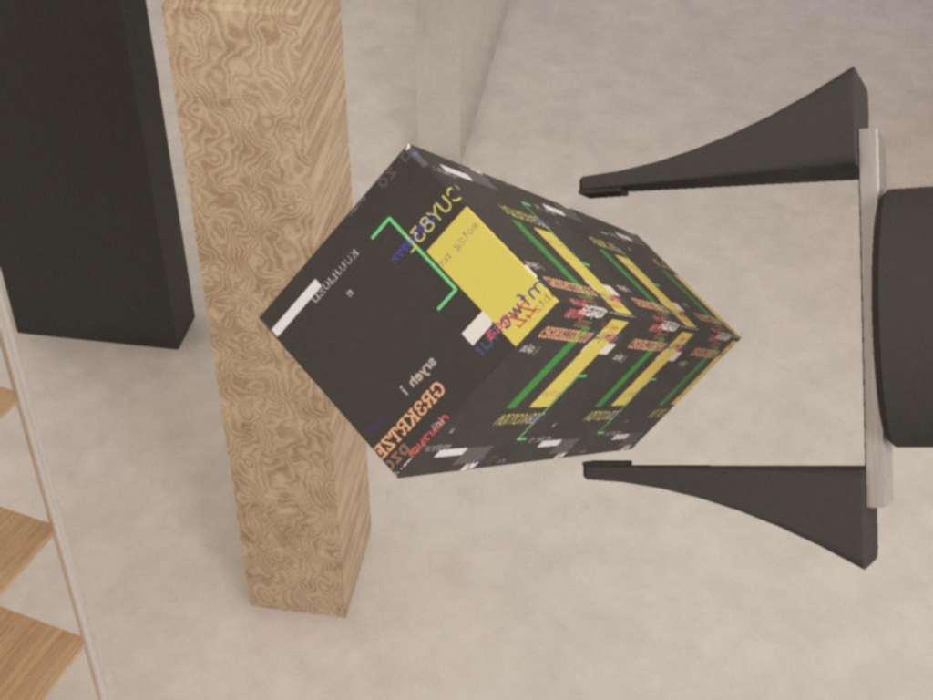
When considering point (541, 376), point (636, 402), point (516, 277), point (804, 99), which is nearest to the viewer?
point (516, 277)

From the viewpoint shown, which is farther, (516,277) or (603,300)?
(603,300)

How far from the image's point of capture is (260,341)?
145.6 cm

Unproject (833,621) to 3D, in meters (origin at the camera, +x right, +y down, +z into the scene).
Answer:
(0.467, 0.345, 1.735)

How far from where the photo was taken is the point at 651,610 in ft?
5.732

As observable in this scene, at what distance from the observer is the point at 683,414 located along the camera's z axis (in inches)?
80.13

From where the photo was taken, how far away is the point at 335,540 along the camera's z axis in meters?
1.640

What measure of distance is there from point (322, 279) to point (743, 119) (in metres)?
2.445

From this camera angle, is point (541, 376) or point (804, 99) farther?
point (804, 99)

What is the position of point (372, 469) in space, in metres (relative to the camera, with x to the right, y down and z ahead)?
(-0.134, 0.171, 1.942)

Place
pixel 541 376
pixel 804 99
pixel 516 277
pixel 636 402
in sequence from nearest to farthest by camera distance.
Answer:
pixel 516 277 → pixel 541 376 → pixel 804 99 → pixel 636 402

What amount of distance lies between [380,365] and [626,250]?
6.75 inches

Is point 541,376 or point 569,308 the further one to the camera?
point 541,376

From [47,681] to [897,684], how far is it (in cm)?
99.8

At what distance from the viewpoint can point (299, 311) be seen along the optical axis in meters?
0.376

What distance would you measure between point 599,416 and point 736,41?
263.8 cm

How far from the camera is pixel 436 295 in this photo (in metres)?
0.360

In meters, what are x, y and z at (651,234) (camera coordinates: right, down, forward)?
(0.324, -0.203, 2.397)

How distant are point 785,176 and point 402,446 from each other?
0.161 m

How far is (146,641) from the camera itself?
170.6 centimetres

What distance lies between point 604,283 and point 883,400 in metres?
0.089

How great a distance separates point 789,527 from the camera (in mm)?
417

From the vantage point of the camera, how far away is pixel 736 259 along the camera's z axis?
7.680ft
